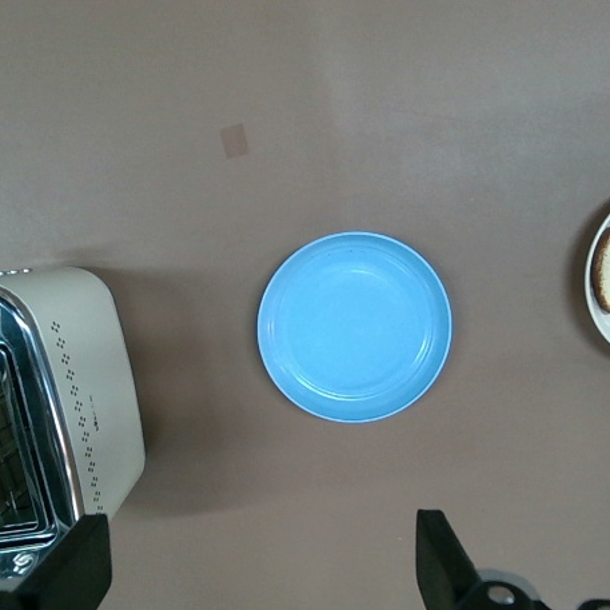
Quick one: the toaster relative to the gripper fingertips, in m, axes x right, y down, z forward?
(-0.190, -0.047, 0.206)
